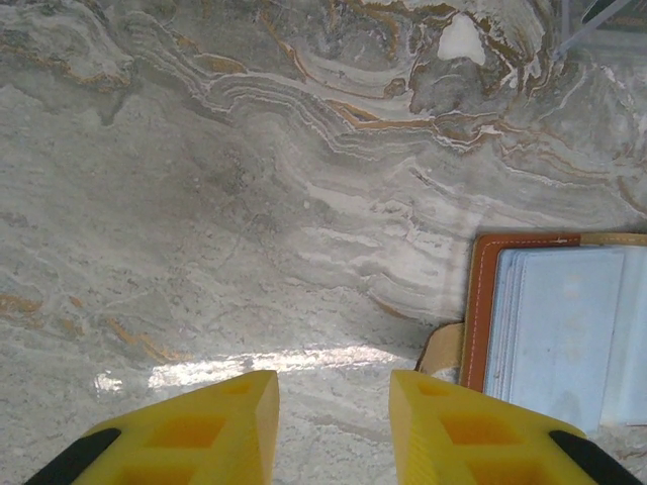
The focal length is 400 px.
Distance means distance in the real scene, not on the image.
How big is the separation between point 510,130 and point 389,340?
0.342ft

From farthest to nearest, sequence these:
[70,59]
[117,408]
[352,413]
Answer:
[352,413]
[117,408]
[70,59]

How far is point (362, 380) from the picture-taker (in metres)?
0.174

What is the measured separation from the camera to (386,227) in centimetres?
16.3

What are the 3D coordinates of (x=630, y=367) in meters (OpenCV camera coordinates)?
(0.153, 0.063, 0.199)

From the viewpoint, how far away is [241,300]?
0.153 meters

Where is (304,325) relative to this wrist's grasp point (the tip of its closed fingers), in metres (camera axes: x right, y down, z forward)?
(-0.011, -0.001, 0.069)

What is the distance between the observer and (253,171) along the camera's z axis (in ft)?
0.476

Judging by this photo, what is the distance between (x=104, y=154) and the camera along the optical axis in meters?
0.132

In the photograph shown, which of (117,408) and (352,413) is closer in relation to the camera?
(117,408)

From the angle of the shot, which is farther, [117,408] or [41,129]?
[117,408]

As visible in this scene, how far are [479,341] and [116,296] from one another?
15.2 cm

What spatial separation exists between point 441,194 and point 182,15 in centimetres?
11.6

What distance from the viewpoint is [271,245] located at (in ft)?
0.500

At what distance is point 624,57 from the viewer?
0.177m

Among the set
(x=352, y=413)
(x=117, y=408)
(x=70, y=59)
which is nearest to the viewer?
(x=70, y=59)

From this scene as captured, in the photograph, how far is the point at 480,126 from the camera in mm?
166

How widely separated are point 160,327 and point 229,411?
3.54 inches

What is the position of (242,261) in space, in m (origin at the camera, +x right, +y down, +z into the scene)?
(-0.033, 0.007, 0.151)

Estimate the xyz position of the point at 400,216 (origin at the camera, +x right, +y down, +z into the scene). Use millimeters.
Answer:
(30, -11, 164)

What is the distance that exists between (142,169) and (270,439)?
99mm

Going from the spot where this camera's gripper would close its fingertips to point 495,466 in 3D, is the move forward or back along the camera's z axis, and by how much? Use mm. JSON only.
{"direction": "back", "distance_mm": 36}

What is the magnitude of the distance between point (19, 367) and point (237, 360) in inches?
2.93

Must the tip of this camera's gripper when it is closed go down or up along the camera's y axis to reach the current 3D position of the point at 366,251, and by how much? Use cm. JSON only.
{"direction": "up", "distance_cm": 3.2}

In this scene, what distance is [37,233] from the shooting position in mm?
131

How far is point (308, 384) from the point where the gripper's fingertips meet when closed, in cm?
8.0
